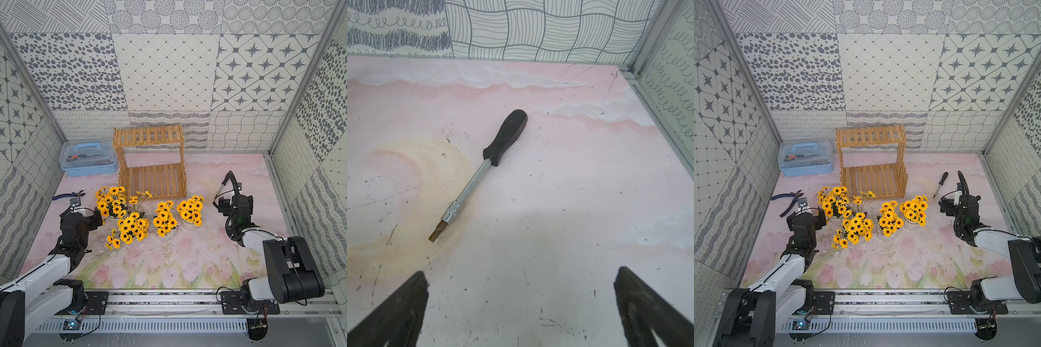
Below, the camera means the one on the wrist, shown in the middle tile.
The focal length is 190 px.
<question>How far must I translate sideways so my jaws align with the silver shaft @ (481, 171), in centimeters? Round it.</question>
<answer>4 to the left</answer>
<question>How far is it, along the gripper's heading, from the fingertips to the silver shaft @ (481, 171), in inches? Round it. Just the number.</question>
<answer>5</answer>
